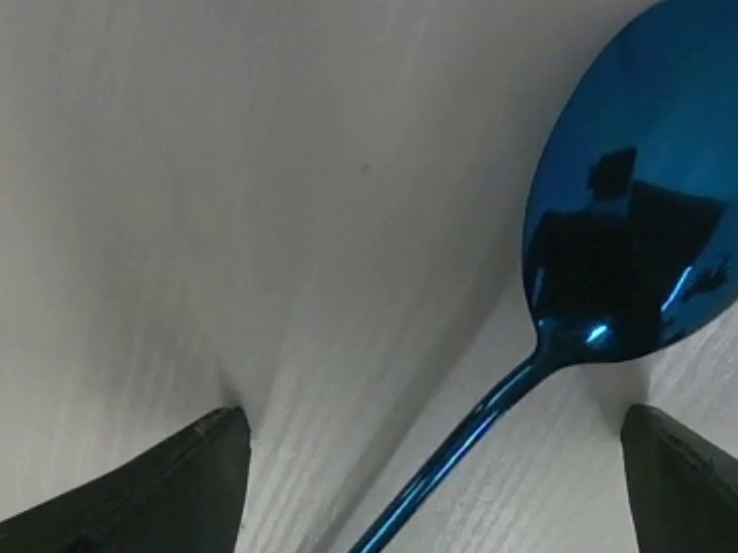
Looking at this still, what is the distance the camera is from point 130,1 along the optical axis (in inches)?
4.58

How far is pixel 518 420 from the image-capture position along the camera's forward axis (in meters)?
0.147

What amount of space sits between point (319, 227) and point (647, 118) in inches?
2.11

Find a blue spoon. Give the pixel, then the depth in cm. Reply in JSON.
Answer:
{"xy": [661, 185], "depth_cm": 11.2}

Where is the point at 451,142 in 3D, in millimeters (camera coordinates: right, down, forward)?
(13, -20, 122)

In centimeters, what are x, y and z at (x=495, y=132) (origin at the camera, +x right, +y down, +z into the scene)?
(1.9, -2.2, 12.1)

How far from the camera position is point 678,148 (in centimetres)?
11.0

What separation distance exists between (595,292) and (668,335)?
1.4cm

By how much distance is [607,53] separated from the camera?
0.367ft

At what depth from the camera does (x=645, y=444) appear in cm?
13.0

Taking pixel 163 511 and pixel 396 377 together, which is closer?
pixel 163 511

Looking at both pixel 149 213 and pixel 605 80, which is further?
pixel 149 213

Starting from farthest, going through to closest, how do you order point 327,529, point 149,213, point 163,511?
point 327,529, point 149,213, point 163,511

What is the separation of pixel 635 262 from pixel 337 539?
3.58 inches

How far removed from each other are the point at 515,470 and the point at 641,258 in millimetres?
57

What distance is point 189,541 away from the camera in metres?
0.116

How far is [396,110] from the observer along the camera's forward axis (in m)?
0.120

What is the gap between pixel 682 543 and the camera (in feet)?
0.355
